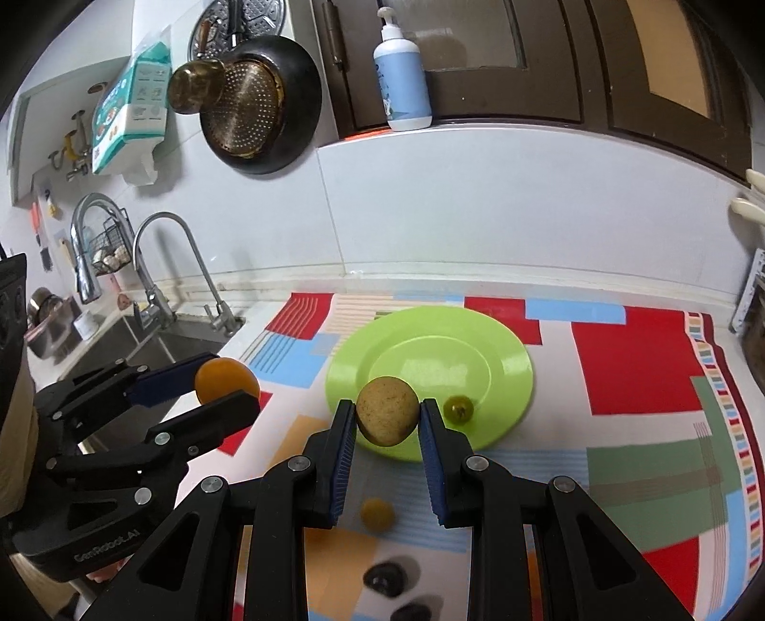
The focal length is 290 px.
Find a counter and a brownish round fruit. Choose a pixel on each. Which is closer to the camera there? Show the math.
Counter: at (636, 363), depth ≈ 26.2 cm
Brownish round fruit: at (387, 417), depth ≈ 10.5 cm
Comparison: 10.5 < 26.2
Closer: brownish round fruit
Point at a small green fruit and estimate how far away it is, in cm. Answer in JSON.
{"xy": [458, 407], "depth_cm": 24.5}
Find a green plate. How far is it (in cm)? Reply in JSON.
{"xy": [507, 354], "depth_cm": 30.3}
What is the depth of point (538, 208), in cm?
31.0
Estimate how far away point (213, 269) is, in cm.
55.8
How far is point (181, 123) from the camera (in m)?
0.344
